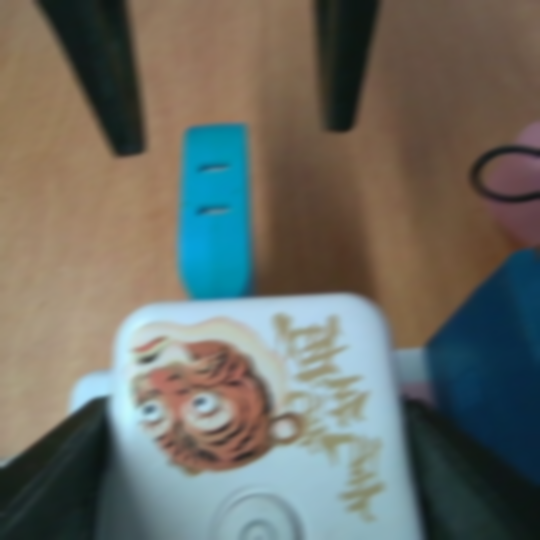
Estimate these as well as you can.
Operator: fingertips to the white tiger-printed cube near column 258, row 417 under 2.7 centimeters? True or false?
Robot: true
